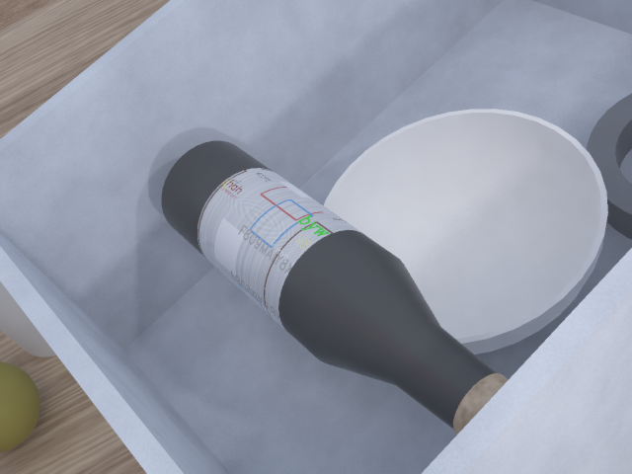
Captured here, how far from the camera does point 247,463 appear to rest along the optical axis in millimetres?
452

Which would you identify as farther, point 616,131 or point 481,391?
point 616,131

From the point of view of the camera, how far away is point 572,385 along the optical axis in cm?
25.7

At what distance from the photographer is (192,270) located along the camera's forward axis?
0.54 metres

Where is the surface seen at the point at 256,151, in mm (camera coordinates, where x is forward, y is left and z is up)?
(524, 38, 55)

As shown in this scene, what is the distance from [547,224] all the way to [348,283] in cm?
16.3

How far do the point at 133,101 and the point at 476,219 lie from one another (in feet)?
0.69

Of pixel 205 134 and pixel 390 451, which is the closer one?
pixel 390 451

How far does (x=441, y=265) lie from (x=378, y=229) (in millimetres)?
44

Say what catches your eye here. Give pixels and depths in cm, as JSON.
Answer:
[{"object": "bottle", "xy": [322, 279], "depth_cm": 35.9}]

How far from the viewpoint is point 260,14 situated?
0.48m

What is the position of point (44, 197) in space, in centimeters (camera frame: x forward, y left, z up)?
(44.3, 14.7, 2.2)

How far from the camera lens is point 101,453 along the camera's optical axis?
1.617ft

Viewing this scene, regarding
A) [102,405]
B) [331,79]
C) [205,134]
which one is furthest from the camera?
[331,79]

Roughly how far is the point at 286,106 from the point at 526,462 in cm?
31.5

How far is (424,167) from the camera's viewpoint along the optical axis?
1.631ft

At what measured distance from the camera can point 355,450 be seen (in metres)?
0.43

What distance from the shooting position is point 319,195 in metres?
0.56
